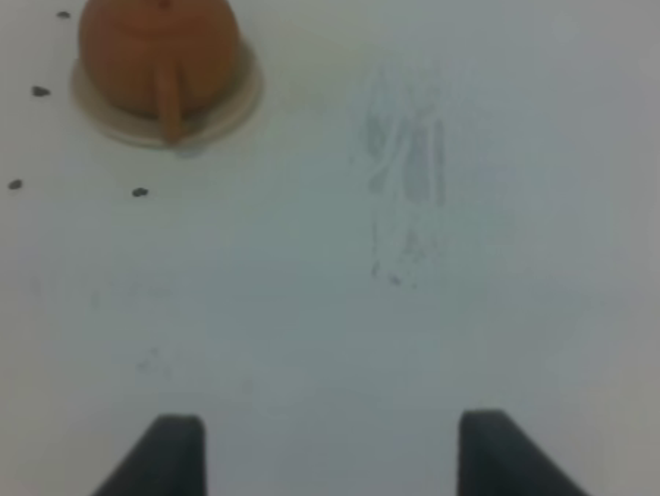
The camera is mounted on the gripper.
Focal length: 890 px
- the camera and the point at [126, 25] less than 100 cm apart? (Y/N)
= Y.
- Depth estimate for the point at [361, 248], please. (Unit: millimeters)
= 461
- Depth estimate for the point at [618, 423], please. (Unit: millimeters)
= 411
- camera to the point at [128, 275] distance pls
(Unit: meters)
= 0.442
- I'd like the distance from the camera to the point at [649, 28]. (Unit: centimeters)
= 58.5
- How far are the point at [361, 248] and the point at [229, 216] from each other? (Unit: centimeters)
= 7.2
